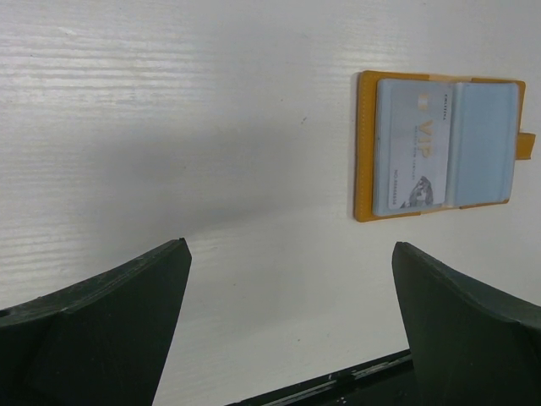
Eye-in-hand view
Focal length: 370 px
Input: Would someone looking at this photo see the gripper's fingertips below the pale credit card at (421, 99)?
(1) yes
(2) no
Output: 1
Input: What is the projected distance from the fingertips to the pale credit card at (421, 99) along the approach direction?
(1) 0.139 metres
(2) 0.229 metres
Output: 1
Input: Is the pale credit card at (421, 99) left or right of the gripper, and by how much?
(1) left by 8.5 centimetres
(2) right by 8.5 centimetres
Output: 2
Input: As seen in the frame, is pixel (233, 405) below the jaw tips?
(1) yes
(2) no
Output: 1
